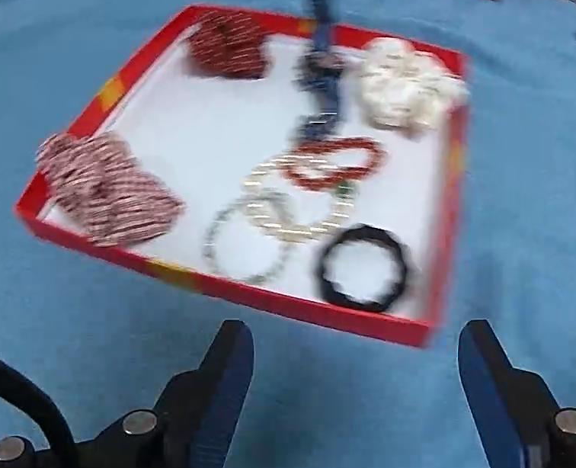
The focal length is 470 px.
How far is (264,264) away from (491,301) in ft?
0.438

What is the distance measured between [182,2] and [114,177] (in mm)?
288

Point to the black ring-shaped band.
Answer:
[366, 267]

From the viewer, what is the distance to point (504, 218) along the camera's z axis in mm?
288

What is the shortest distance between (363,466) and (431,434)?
3.7 cm

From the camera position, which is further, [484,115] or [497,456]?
[484,115]

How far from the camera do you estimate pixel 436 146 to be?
32.2 centimetres

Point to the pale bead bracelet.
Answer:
(251, 241)

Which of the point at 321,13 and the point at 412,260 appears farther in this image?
the point at 321,13

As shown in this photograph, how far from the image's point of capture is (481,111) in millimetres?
353

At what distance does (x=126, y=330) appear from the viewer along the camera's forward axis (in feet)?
0.809

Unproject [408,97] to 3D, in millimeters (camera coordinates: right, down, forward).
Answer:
(81, -94, 305)

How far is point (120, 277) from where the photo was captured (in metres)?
0.266

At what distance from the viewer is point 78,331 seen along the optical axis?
0.247 meters

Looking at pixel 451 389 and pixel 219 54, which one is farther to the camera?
pixel 219 54

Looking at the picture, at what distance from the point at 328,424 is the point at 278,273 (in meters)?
0.089

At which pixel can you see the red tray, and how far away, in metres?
(408, 328), 0.223 metres

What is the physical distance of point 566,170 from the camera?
1.025ft

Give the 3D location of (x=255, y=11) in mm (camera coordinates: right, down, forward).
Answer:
(-38, -222, 433)

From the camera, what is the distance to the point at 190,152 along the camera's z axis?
32.1cm
